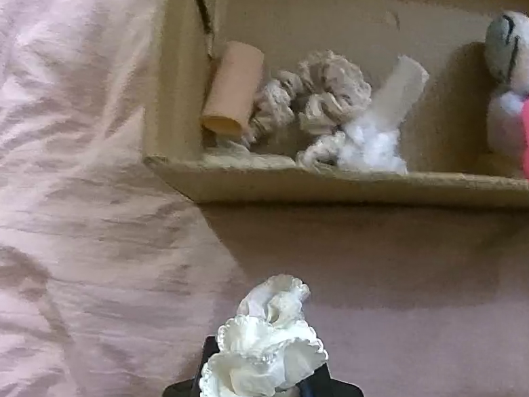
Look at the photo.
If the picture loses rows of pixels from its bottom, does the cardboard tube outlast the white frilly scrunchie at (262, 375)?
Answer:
Yes
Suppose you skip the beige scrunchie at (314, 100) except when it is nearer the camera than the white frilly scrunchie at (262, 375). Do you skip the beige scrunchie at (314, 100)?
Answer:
Yes
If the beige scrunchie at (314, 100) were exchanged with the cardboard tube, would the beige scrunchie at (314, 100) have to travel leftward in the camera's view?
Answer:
Yes
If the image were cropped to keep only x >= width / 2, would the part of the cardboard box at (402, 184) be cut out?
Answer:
No
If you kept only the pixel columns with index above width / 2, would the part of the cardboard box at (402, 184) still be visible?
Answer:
Yes
